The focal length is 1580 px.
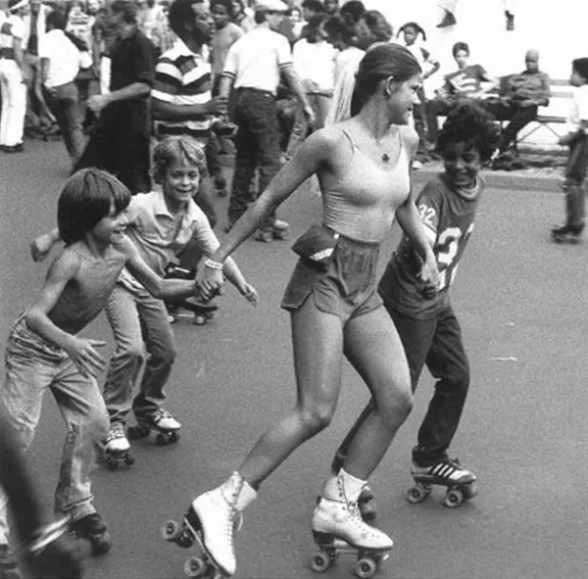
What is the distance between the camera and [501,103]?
55.5ft

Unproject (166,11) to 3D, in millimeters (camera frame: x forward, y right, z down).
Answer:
(19172, -1550, -3374)

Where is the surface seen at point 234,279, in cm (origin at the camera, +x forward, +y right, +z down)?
(623, -23, -4)

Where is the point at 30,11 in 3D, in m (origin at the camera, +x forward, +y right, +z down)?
(19.53, -3.25, -3.44)

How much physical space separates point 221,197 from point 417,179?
7.20 ft

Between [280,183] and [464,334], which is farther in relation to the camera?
[464,334]

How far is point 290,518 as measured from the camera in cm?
639

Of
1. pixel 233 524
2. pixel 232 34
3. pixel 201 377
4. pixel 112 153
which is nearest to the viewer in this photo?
pixel 233 524

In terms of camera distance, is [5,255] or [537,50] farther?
[537,50]

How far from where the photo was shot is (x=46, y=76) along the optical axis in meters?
16.8

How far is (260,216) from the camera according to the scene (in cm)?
578

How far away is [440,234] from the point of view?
6.43 meters

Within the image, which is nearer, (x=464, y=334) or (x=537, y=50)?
(x=464, y=334)

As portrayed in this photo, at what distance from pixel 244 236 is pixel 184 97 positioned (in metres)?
5.82

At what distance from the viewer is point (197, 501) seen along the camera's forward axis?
18.4ft

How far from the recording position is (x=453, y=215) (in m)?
6.45

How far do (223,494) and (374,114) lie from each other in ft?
4.91

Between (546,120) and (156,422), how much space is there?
10.7 m

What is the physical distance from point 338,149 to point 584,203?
7361mm

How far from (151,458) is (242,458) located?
1.35ft

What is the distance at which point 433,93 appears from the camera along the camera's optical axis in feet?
57.6

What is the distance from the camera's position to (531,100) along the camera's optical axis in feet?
55.3

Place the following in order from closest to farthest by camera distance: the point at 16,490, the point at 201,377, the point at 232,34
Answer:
the point at 16,490, the point at 201,377, the point at 232,34
